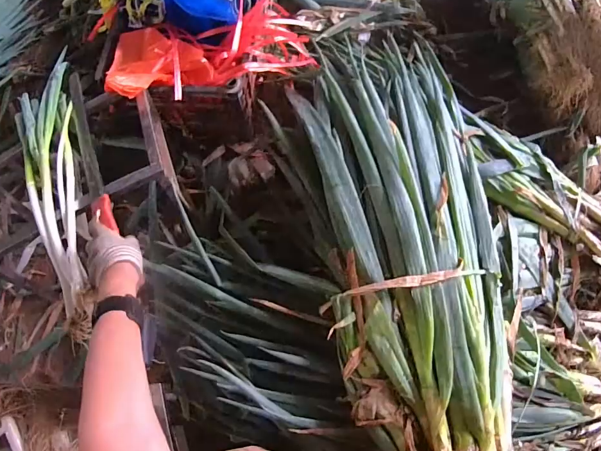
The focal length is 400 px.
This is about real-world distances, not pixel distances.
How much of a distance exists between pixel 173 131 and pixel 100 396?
795mm

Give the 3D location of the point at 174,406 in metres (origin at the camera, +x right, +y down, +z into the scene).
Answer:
(-0.293, 0.395, 0.782)

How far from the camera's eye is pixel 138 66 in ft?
2.356

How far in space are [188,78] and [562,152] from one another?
3.254ft

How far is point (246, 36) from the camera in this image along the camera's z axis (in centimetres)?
72.1

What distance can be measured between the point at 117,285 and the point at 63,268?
16.4 centimetres

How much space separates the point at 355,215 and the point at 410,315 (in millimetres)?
170

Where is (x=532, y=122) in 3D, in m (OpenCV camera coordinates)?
(0.684, -0.312, 1.005)

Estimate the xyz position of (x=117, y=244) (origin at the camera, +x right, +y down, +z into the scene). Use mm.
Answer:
(-244, 24, 484)

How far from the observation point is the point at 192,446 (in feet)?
2.408

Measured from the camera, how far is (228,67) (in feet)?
2.399

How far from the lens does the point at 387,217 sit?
590 millimetres

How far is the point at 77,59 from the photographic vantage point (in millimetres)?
1157

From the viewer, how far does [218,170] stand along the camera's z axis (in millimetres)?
956

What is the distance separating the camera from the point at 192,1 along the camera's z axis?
2.313ft

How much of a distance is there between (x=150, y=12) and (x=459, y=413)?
0.969 metres

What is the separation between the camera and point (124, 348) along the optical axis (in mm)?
341
